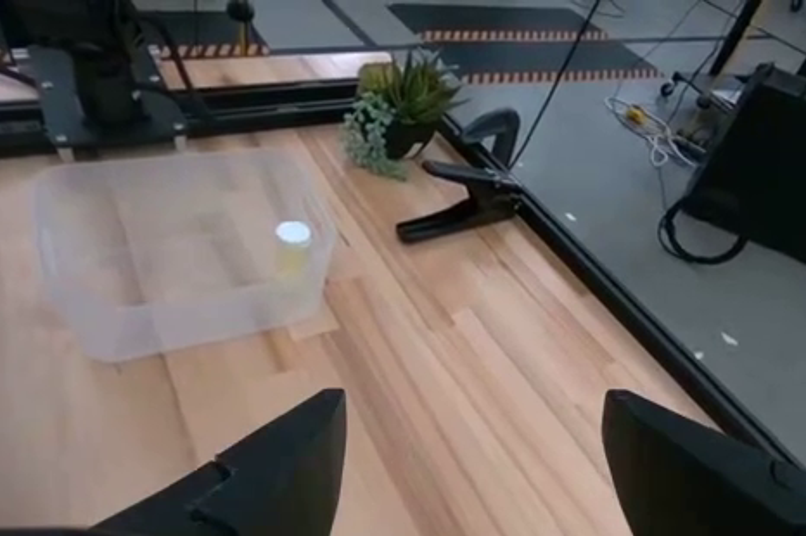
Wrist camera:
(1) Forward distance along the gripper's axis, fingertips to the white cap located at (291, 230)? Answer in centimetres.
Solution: Roughly 34.2 cm.
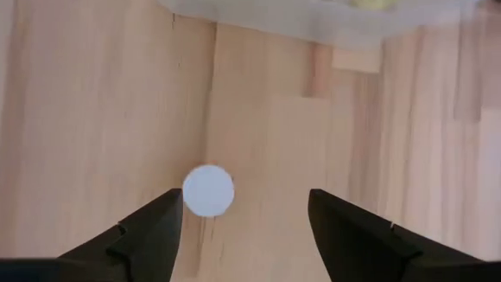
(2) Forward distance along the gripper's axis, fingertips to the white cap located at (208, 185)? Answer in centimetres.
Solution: Roughly 3.3 cm.
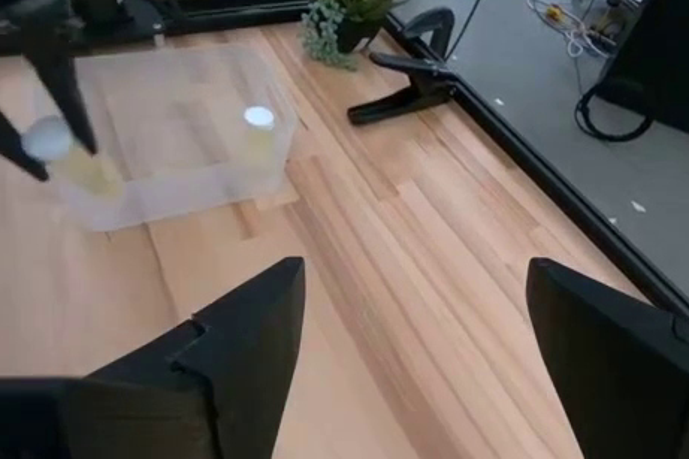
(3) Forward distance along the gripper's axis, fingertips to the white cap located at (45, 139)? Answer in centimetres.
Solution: Roughly 16.6 cm.
